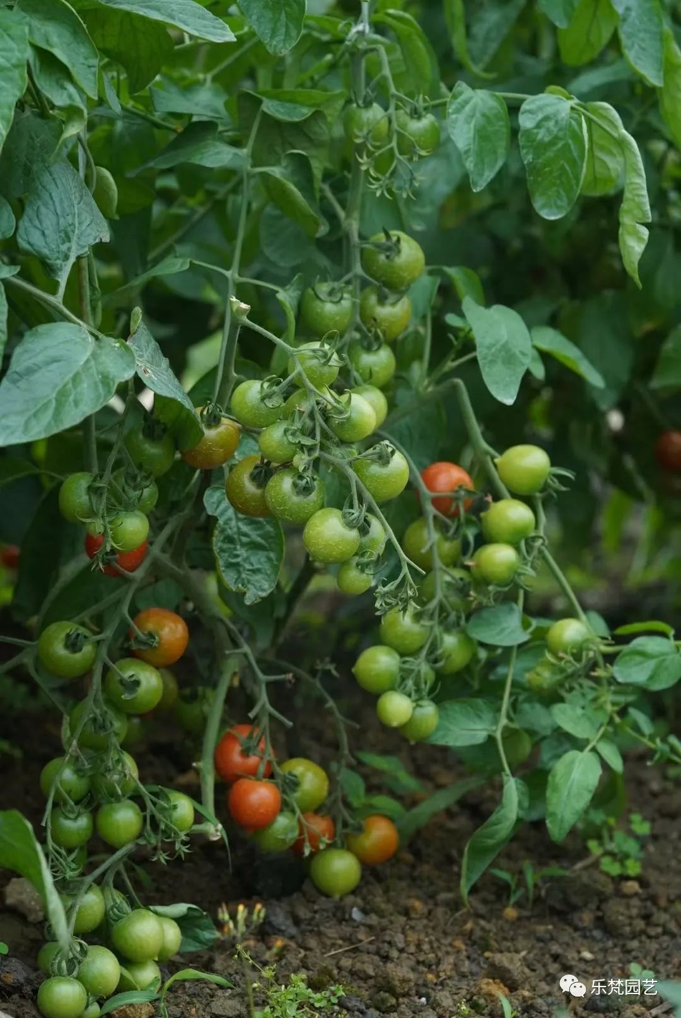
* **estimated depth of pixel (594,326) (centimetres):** 118.3
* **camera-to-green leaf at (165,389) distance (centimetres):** 79.4
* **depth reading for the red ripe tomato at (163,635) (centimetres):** 93.1
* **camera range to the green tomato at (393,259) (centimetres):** 94.0
